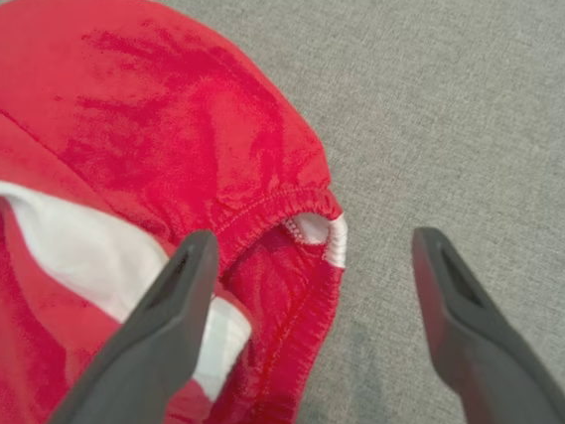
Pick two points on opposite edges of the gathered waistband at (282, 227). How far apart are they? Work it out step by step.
Actual span ≈ 4.9 cm
Opposite edges: (213, 228), (347, 227)
Span in pixels = √((347 - 213)² + (228 - 227)²) = 134 px
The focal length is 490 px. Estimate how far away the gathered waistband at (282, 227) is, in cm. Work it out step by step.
Distance = focal length · actual span / span in pixels = 490 · 4.9 / 134 = 17.9 cm
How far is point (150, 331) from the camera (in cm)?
8.0
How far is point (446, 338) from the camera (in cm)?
8.4
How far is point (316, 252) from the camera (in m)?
0.198
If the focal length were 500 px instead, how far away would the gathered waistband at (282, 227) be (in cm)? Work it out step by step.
Distance = focal length · actual span / span in pixels = 500 · 4.9 / 134 = 18.3 cm
